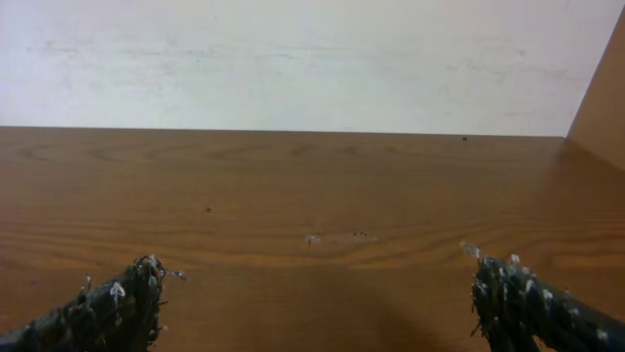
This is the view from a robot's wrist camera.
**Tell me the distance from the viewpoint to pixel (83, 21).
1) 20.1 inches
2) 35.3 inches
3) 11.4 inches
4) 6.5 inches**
1) 20.1 inches

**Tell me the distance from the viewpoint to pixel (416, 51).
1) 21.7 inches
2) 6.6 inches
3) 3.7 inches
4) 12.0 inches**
1) 21.7 inches

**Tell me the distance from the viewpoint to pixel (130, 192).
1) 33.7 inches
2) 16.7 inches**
2) 16.7 inches

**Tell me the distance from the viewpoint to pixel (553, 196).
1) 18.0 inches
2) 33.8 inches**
1) 18.0 inches

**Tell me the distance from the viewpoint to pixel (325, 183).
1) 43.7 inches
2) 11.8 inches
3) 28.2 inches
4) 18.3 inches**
4) 18.3 inches

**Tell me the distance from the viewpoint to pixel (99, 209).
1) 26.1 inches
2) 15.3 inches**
2) 15.3 inches

